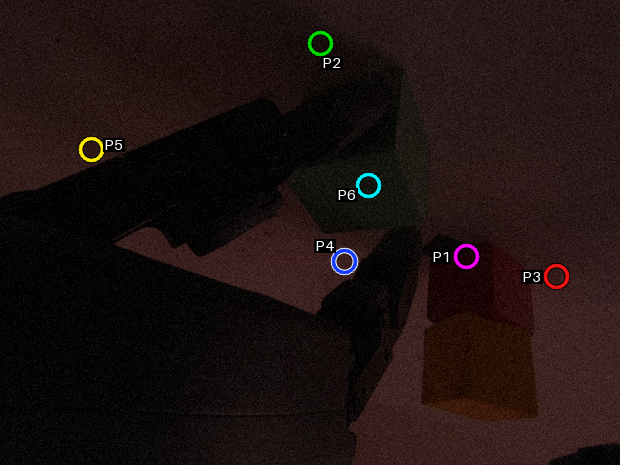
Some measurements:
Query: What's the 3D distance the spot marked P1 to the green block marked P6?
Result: 5.3 inches.
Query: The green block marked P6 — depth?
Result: 5.6 inches.
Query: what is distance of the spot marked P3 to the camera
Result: 10.3 inches.
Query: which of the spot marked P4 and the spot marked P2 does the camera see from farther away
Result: The spot marked P4.
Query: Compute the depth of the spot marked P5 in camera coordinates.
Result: 9.5 inches.
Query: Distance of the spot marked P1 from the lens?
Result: 9.8 inches.
